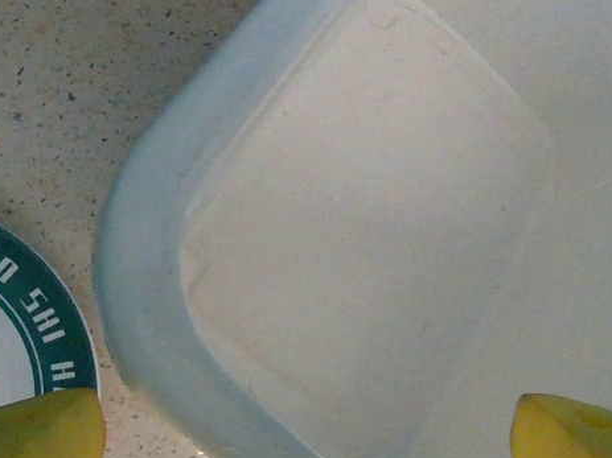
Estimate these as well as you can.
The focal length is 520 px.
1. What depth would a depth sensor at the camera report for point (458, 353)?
0.323 metres, roughly.
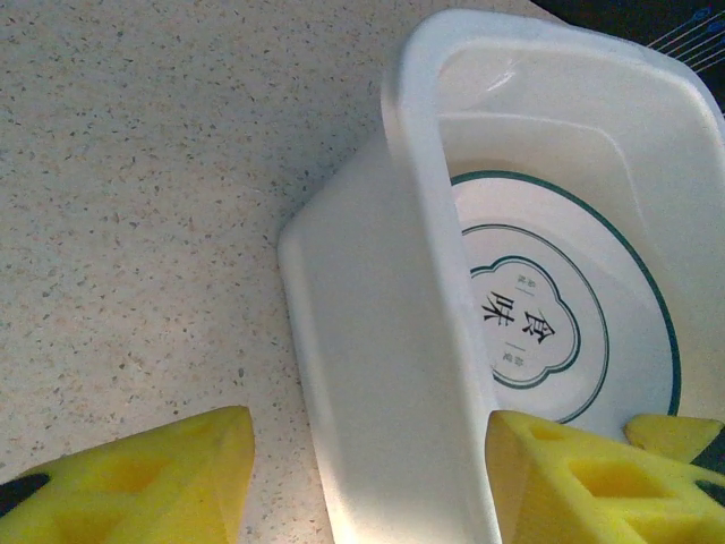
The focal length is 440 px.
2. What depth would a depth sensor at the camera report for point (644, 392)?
0.258 metres, roughly.
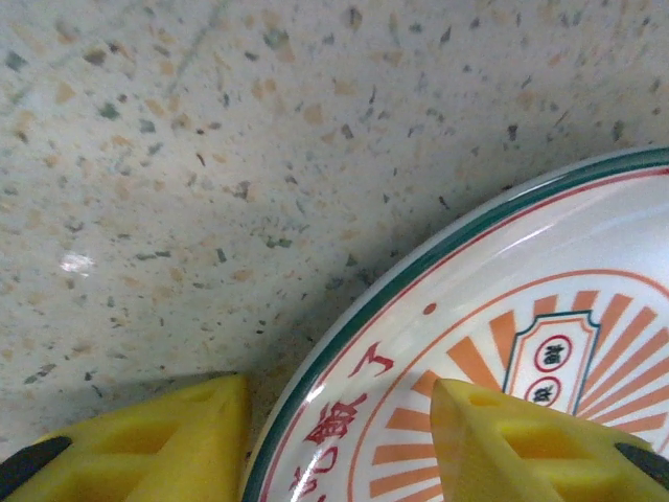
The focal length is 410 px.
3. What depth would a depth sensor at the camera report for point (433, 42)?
0.075 metres, roughly.
